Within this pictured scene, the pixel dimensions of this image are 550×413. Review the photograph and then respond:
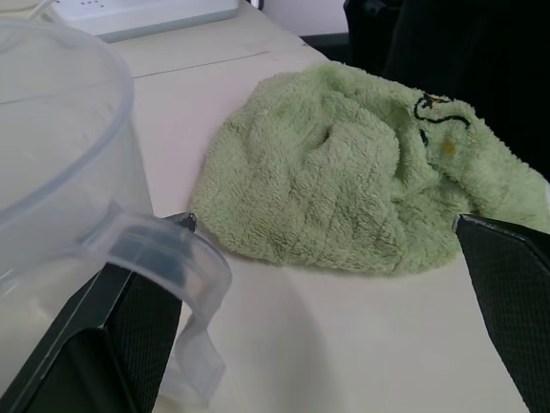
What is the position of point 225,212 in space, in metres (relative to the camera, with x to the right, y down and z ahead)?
(-0.023, 0.003, 0.176)

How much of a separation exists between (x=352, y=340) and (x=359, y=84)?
0.146 metres

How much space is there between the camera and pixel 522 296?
7.2 cm

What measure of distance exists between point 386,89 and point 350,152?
0.058 metres

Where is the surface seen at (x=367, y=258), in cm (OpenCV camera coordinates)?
(4.2, 2.4, 17.3)

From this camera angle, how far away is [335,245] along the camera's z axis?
6.68 inches

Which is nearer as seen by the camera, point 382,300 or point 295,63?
point 382,300

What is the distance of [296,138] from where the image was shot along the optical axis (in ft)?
0.640

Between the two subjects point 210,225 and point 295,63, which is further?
point 295,63

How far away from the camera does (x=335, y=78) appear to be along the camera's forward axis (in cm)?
22.5

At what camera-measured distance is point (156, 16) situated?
36.2 cm

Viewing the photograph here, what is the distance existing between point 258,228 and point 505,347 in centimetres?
10.7

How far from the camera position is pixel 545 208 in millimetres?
203

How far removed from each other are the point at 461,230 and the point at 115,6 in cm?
37.7

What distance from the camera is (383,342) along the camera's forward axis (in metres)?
0.161

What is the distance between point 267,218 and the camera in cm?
16.8
